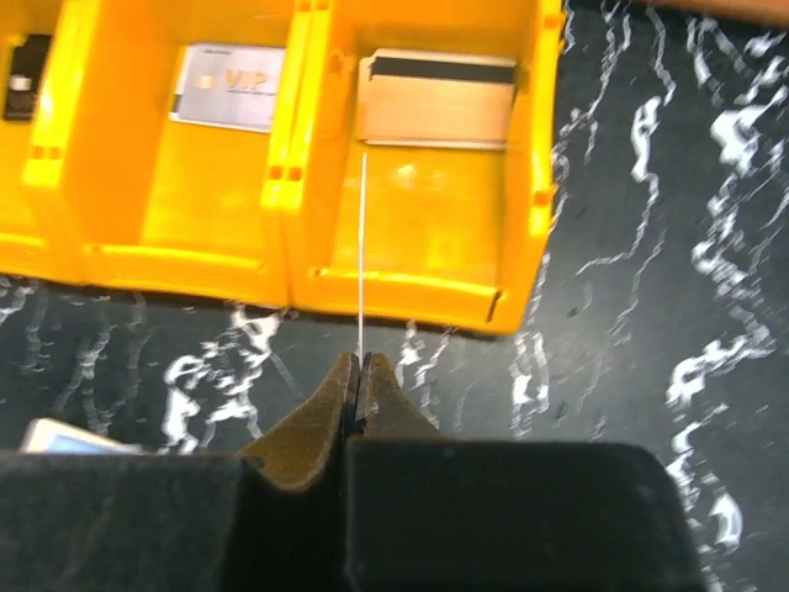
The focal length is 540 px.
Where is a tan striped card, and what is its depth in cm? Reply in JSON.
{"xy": [438, 98], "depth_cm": 32.2}
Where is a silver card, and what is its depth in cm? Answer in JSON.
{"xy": [227, 86], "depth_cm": 33.9}
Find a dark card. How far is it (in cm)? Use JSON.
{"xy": [26, 77], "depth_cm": 35.1}
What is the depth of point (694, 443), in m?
0.29
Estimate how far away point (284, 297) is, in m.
0.28
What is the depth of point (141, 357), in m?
0.32
